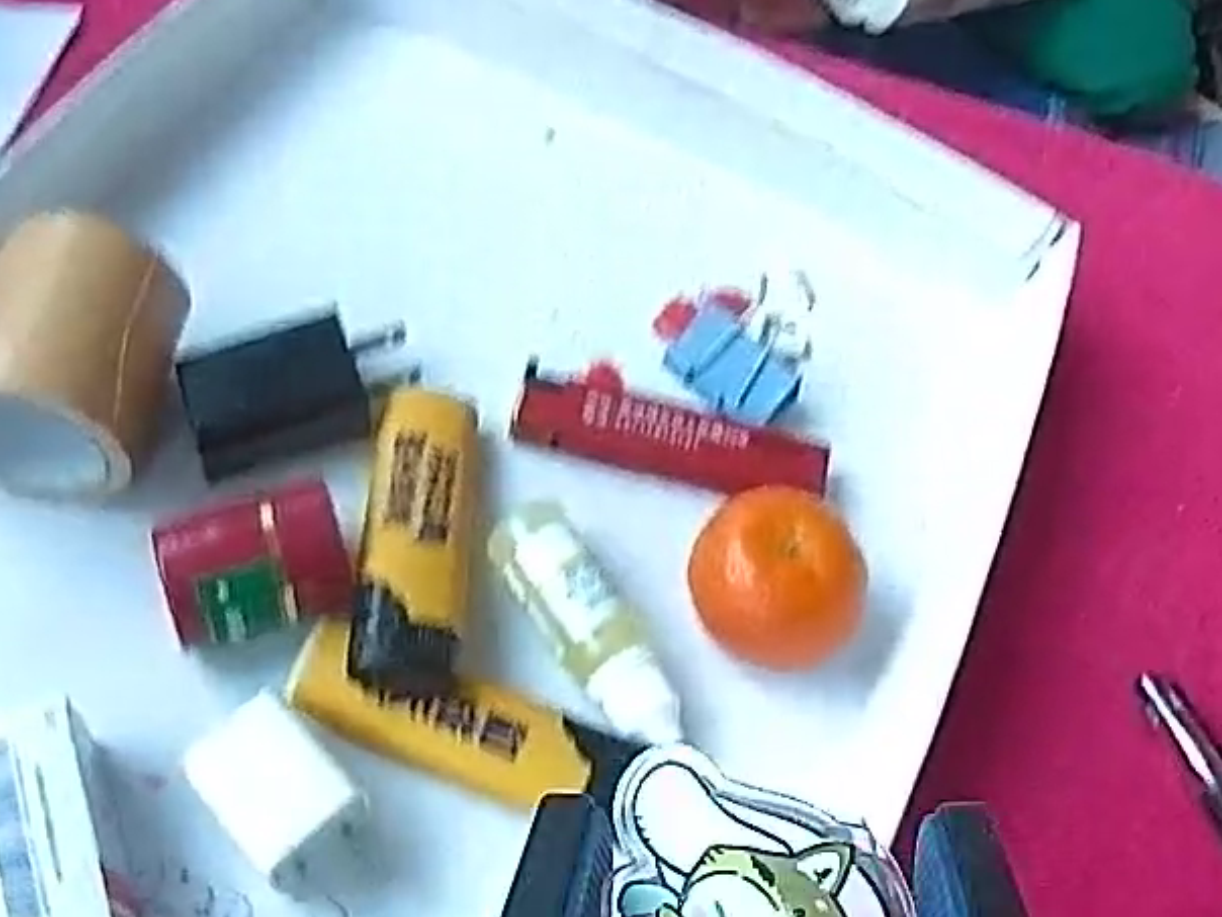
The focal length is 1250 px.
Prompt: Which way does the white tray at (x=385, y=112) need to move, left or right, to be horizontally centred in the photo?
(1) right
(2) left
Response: 1

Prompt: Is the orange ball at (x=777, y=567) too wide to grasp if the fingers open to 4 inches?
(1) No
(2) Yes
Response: 1

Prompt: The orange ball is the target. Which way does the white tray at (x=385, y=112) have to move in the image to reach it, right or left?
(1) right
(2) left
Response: 1

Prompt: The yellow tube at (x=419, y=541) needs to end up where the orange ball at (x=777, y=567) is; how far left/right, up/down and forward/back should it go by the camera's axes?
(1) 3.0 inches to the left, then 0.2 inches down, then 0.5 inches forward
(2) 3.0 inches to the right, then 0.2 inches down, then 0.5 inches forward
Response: 2

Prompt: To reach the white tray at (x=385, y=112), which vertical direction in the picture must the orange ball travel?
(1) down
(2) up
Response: 2

